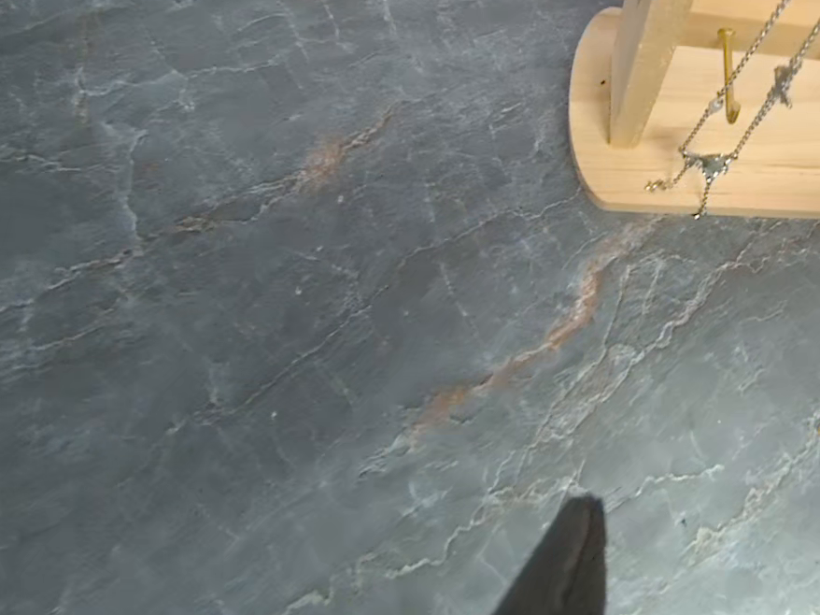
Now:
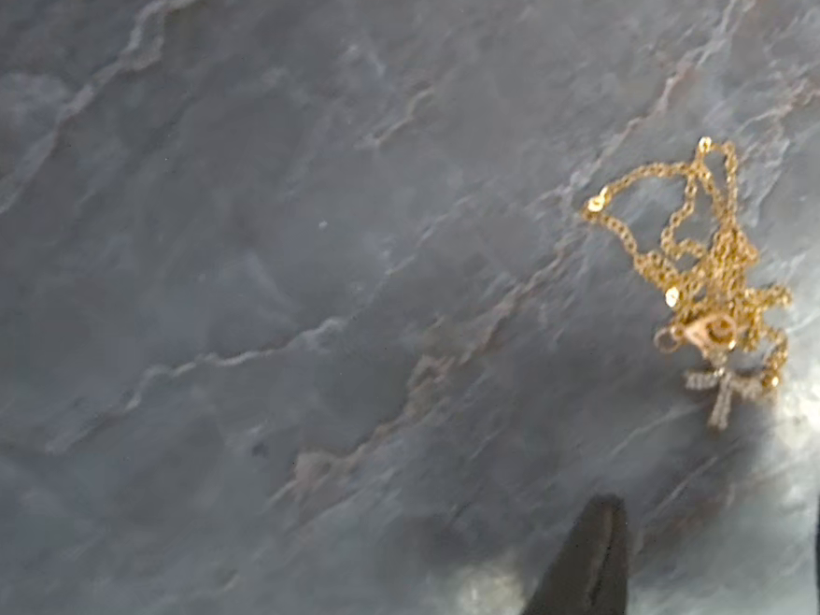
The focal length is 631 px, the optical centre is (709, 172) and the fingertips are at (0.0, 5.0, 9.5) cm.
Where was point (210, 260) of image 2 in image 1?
[670, 430]
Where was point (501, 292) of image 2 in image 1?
[784, 462]
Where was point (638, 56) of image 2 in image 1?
out of view
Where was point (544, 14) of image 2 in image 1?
[808, 342]
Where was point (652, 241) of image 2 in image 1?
out of view
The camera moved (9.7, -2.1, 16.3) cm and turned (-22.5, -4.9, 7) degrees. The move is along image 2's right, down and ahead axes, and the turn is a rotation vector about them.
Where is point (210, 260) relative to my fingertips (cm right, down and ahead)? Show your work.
Same point in image 1: (670, 430)
Lens distortion: small
With the camera's turn undone = (670, 430) rotated by (22.5, 4.9, -7) degrees = (740, 169)
Shift in x = 740 − 210 = 530 px
Pixels from centre = 740 − 709 = 31 px
Depth = (focal length × move right − pixels from centre × move ahead) ÷ shift = (631 × 9.7 − 31 × 16.3) ÷ 530 = (6120.7 − 505.3) ÷ 530 = 5615.4 ÷ 530 = 10.6 cm
Right of the camera = (x − centre x) × depth ÷ focal length = (210 − 709) × 10.6 ÷ 631 = -8.4 cm
Down from the camera = (y − centre y) × depth ÷ focal length = (260 − 172) × 10.6 ÷ 631 = 1.5 cm
From the fingertips = (right, down, depth) − fingertips = (-8.4, 1.5, 10.6) − (0.0, 5.0, 9.5) = (-8.4, -3.5, 1.1) cm
Is that point where the fingertips would close? no
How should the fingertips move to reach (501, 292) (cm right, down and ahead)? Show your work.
Same point in image 1: (784, 462)
Lens distortion: small
With the camera's turn undone = (784, 462) rotated by (22.5, 4.9, -7) degrees = (849, 185)
Shift in x = 849 − 501 = 348 px
Pixels from centre = 849 − 709 = 140 px
Depth = (focal length × move right − pixels from centre × move ahead) ÷ shift = (631 × 9.7 − 140 × 16.3) ÷ 348 = (6120.7 − 2282) ÷ 348 = 3838.7 ÷ 348 = 11.0 cm
Right of the camera = (x − centre x) × depth ÷ focal length = (501 − 709) × 11.0 ÷ 631 = -3.6 cm
Down from the camera = (y − centre y) × depth ÷ focal length = (292 − 172) × 11.0 ÷ 631 = 2.1 cm
From the fingertips = (right, down, depth) − fingertips = (-3.6, 2.1, 11.0) − (0.0, 5.0, 9.5) = (-3.6, -2.9, 1.5) cm
Is that point where the fingertips would close? no
